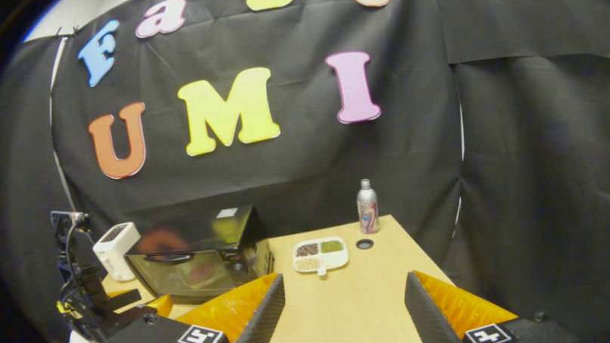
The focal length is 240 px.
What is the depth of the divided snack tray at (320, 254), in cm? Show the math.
Real span ≈ 15.6 cm
Edges: (293, 262), (348, 252)
Apparent span = √((348 - 293)² + (262 - 252)²) = 56 px
Distance from the camera = focal length × real span / apparent span = 240 × 15.6 / 56 = 66.9 cm
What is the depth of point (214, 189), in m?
0.796
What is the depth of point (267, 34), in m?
0.716
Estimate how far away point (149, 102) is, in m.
0.638
